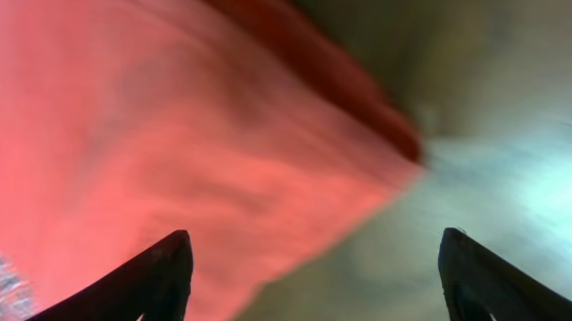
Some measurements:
To grasp the orange-red garment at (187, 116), the jaws have to slide left.
The gripper's remaining advance to be level with the orange-red garment is 8 centimeters.
In image space, the end effector points at the orange-red garment after moving up.
